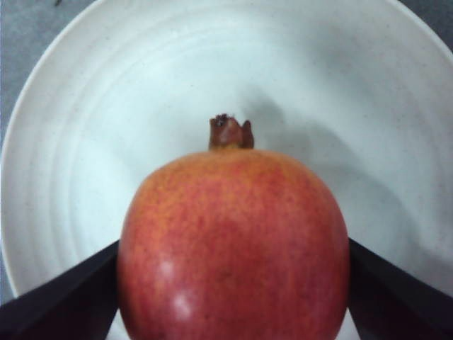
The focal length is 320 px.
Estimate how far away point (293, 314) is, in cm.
7.5
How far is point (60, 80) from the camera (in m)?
0.144
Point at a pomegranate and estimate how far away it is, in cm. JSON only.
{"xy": [233, 241], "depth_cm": 7.6}
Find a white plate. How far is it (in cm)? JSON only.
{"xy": [85, 106], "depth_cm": 15.1}
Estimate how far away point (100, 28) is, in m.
0.140
